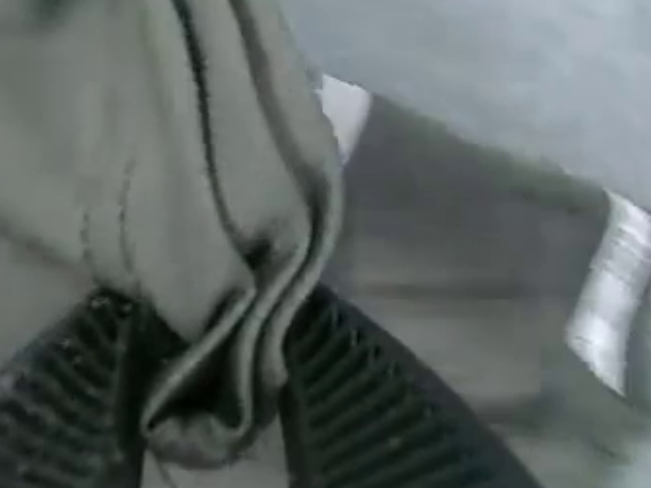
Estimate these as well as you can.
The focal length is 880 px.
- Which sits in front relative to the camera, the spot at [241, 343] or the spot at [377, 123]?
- The spot at [241, 343].
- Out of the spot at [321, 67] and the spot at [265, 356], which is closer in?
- The spot at [265, 356].
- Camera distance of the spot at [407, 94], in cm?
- 24.0 centimetres.
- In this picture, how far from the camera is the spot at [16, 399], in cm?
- 10.0 centimetres.
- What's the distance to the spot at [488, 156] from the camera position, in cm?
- 23.8 centimetres.
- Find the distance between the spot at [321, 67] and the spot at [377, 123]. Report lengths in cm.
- 2.2 centimetres.
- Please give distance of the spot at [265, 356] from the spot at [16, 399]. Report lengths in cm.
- 3.3 centimetres.
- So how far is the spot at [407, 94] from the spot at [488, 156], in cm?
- 2.8 centimetres.
